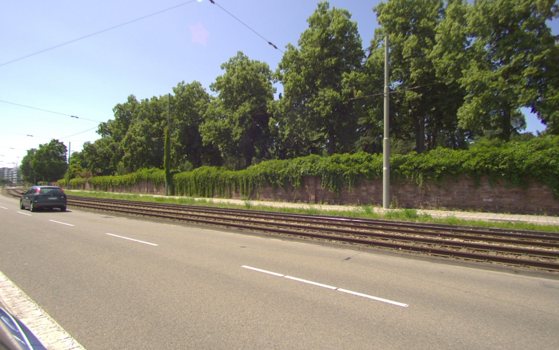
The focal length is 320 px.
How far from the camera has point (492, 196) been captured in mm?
16007

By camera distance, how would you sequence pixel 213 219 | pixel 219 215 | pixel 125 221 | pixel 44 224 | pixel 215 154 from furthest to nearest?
pixel 215 154 > pixel 219 215 > pixel 213 219 > pixel 125 221 > pixel 44 224

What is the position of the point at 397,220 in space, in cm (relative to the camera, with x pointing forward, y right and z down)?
(1270, 468, 177)

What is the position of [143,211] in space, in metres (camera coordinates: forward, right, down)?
(16.05, -7.04, 1.84)

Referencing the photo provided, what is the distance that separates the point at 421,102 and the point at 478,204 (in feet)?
40.3

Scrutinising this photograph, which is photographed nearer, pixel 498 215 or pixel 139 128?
pixel 498 215

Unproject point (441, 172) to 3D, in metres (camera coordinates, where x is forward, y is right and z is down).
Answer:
(17.33, 8.75, -0.13)

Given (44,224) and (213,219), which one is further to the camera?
(213,219)

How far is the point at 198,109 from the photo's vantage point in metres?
46.5

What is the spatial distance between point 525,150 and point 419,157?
15.1 ft

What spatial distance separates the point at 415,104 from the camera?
25.2 m

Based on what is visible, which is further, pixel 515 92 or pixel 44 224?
pixel 515 92

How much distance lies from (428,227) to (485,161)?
767 cm

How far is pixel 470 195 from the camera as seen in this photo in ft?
54.5

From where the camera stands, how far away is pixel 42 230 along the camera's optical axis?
8.86 metres

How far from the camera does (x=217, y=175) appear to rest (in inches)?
1211

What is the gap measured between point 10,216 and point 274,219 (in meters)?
10.9

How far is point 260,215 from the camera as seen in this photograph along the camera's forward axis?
48.0ft

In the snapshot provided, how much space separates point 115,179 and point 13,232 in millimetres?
47882

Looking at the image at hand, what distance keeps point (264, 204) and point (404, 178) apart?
326 inches

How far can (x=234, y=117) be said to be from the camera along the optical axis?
35643 mm

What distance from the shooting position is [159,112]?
42.9 metres

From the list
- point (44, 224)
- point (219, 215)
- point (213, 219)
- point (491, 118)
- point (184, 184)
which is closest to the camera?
point (44, 224)
